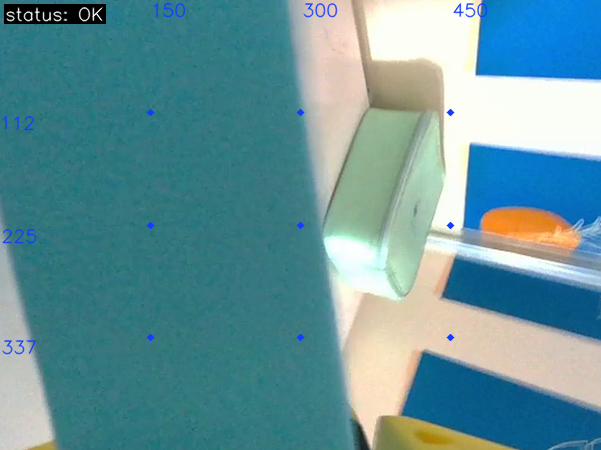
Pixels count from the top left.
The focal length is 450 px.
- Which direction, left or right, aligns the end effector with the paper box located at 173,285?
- Left.
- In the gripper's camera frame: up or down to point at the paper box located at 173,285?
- Up.
